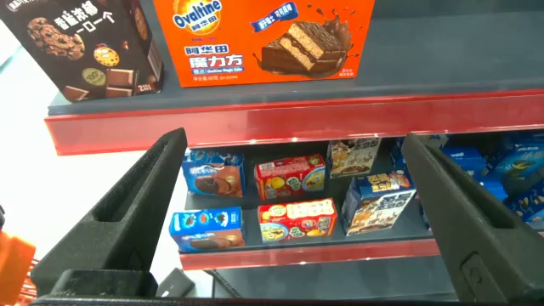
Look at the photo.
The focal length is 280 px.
Who's farther from the camera here, point <530, 39> or point <266, 53>? point <530, 39>
Along the viewing direction, how far away is point <196, 59>? Report lengths in mm. 180
Between point <266, 53> and point <416, 97>, what's the distance? Report lengths in mm. 115
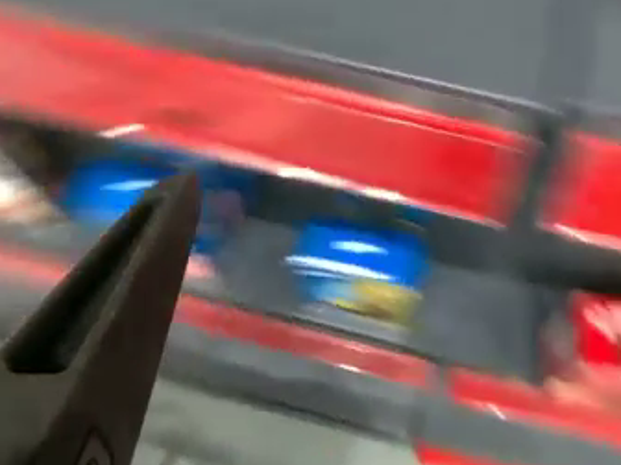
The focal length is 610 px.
Who's farther from the camera here, point <19, 408> or point <409, 122>? point <409, 122>
Along the viewing direction, how far away is point <562, 445>? Report lengths in mm. 605
Between point <562, 445> and point <128, 430>, what's the distance? Report lengths in mm. 618
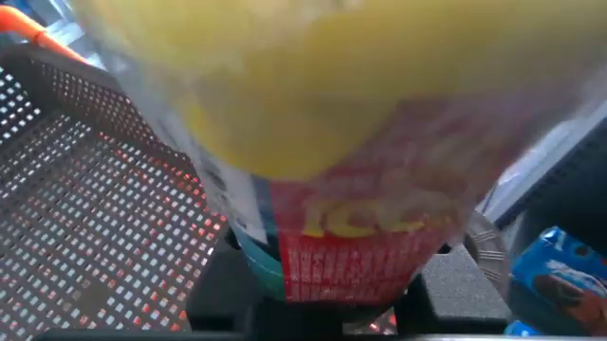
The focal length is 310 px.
Who's farther from the camera here, point <138, 248> or point <133, 161>? point <133, 161>
Along the viewing direction, how far away is point <133, 169>? Report lengths in mm. 345
Between point <77, 183> and point <138, 248>, what's the distance? Report lengths in mm. 114
